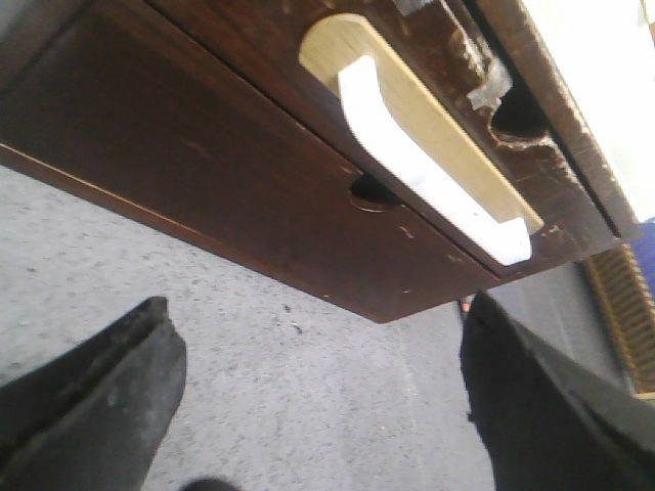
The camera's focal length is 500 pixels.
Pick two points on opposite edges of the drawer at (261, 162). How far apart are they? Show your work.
Real size: about 24.4 cm
Edge pixels: (28, 64), (459, 247)
Size in the image = sqrt((459 - 28)^2 + (247 - 64)^2) = 468 px
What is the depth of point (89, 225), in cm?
24.7
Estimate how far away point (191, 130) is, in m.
0.213
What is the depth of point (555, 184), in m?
0.269
